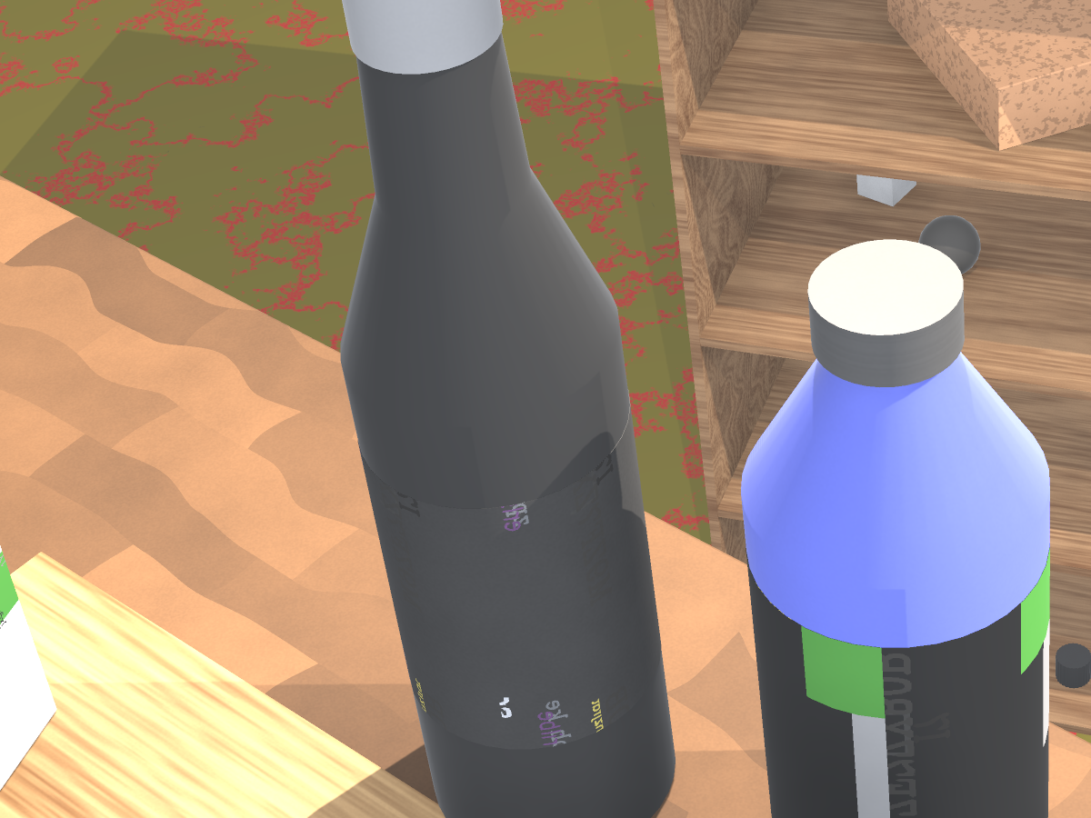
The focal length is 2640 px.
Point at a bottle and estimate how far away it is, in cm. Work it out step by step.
Pixel: (899, 562)
Edge pixels: (745, 528), (1049, 528)
Size in pixels = 1049 − 745 = 304 px
Real size ≈ 6.2 cm
Depth = focal length × real size / size in pixels = 2640 × 6.2 / 304 = 53.8 cm
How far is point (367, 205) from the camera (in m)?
2.387
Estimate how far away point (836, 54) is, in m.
1.656
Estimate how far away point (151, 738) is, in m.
0.675
